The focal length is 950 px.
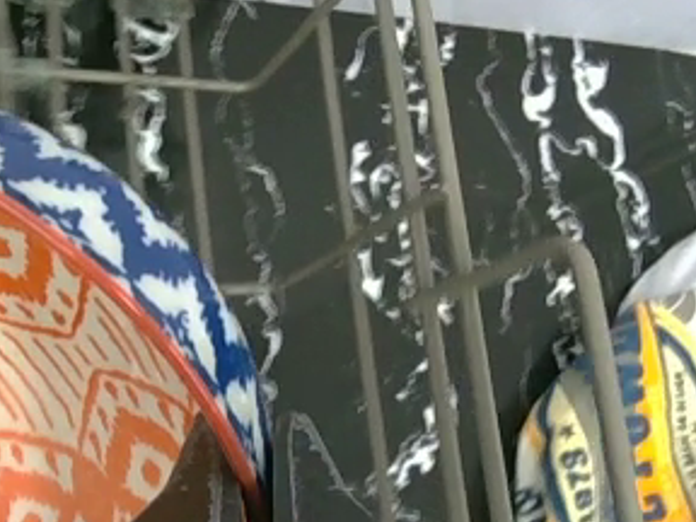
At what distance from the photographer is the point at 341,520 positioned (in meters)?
0.10

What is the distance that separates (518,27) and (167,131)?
8.49 inches

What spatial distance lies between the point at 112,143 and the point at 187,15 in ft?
0.22

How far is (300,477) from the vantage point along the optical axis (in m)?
0.11

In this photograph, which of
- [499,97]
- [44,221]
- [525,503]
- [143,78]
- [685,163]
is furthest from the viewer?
[685,163]

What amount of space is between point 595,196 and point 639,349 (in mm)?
98

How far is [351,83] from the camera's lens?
474mm

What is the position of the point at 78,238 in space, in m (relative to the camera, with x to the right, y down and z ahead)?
(-0.030, -0.003, 0.102)

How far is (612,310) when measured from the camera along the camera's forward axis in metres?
0.52

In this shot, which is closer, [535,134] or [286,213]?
[286,213]

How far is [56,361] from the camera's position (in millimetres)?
161

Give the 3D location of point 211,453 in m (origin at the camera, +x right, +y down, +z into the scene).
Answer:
(-0.017, 0.024, 0.118)

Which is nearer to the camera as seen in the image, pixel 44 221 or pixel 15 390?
pixel 44 221

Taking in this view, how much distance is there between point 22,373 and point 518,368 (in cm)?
34.6

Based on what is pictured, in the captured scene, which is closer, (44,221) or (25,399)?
(44,221)

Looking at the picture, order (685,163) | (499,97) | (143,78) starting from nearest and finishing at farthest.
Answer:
(143,78), (499,97), (685,163)

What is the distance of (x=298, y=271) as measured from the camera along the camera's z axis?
16.95 inches

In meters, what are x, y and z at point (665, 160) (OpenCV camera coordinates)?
(0.181, -0.057, 0.563)

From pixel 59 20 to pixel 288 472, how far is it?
0.33 m

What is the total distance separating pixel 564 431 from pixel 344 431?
0.338 feet

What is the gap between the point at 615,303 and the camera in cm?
51.7

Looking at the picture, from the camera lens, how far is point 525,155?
1.685 feet

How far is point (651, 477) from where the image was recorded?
1.498 feet
